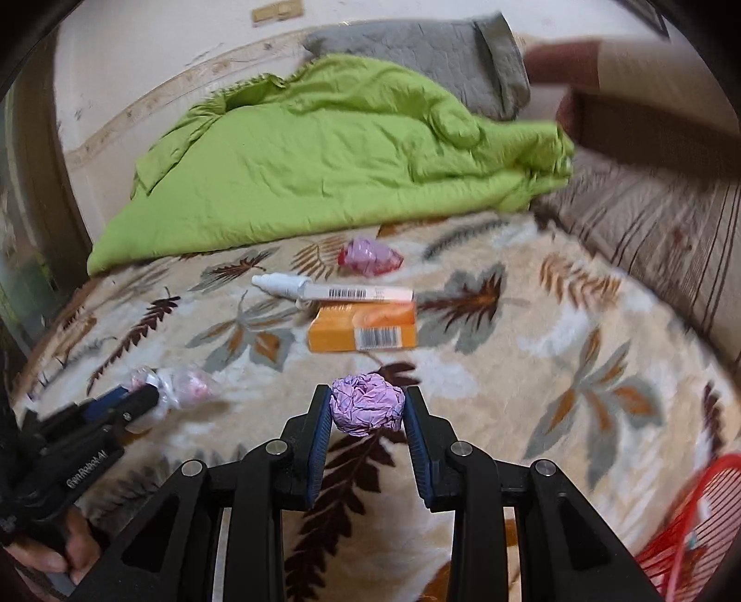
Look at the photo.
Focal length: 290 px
Q1. Next: overall length of the orange box @ (341, 327). Answer in centimetres.
A1. I'd guess 10.1 cm.

Q2. Find the depth of the orange box @ (341, 327). Answer in centimetres.
A2. Looks like 26.8 cm.

Q3. What is the direct line distance between the green quilt @ (353, 141) and the purple wrapper @ (364, 404), in centimetres?
A3. My estimate is 60.8 cm.

